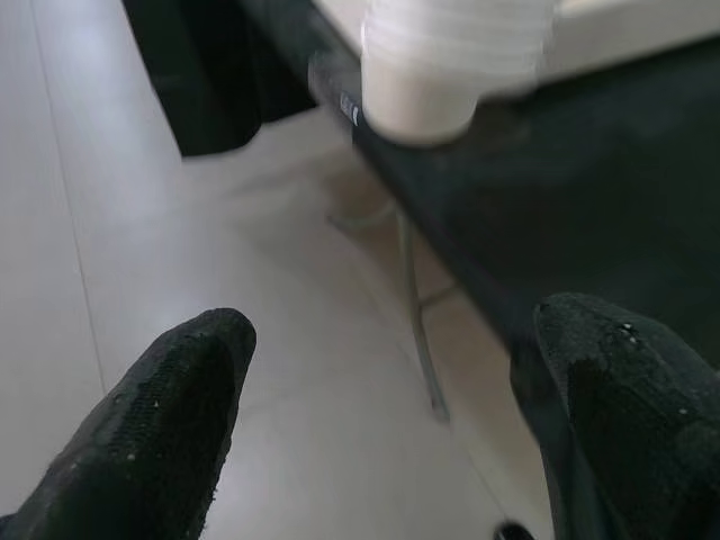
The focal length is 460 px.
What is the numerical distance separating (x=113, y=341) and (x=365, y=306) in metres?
0.536

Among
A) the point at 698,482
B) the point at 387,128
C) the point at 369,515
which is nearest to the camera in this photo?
the point at 698,482

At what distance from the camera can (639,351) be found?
0.235 ft

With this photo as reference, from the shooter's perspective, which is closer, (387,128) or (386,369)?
(387,128)

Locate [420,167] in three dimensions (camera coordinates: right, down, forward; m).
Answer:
(0.028, -0.053, 0.235)

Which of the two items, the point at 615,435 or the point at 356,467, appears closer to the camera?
the point at 615,435

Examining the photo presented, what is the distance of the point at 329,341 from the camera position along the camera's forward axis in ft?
3.121

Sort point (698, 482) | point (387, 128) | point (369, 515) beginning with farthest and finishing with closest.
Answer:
point (369, 515) → point (387, 128) → point (698, 482)

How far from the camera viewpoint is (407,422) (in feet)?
2.834

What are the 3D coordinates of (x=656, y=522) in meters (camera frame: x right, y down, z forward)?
(0.040, 0.035, 0.064)

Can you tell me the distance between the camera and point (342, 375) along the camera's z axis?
91.3cm

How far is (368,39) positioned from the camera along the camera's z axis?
19.2cm

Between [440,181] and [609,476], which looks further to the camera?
[440,181]

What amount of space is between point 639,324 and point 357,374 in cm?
86.2

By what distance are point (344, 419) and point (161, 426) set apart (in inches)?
33.32

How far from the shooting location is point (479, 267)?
20.4 cm

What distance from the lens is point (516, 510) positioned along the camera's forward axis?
797 millimetres

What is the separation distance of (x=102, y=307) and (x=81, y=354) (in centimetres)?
11.1

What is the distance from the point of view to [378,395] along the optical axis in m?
0.892

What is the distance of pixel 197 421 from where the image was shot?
2.87 inches

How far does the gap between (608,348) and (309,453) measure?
33.19 inches

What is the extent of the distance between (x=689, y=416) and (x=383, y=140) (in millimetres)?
207

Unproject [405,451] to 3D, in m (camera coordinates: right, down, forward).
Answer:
(0.072, 0.331, 0.840)
